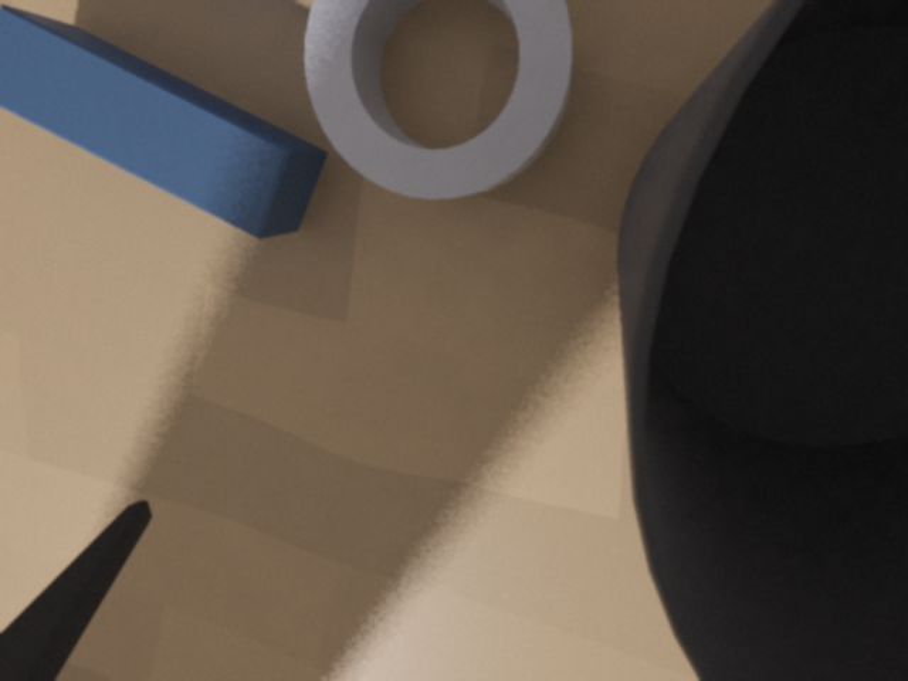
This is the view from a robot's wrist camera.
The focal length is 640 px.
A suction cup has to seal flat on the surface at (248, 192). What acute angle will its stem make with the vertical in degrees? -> 0
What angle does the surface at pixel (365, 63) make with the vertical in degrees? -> 0
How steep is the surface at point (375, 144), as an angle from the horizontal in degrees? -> 0
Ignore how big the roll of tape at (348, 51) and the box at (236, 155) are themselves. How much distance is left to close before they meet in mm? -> 7
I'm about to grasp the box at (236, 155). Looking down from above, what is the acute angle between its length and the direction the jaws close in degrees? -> 25
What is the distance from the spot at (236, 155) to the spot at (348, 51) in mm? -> 30
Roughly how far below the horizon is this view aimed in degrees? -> 72
